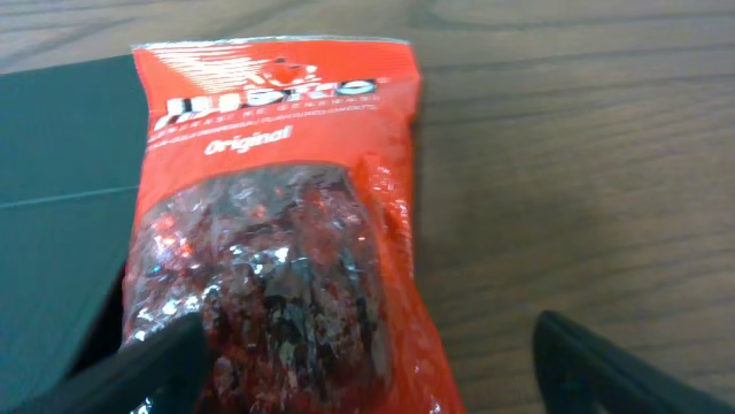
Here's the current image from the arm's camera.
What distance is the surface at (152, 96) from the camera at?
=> 15.3 cm
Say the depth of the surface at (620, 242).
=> 13.4 cm
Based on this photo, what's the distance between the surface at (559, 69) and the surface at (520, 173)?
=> 5.8 cm
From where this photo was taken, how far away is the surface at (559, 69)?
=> 16.7 cm
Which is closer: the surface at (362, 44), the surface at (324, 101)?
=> The surface at (324, 101)
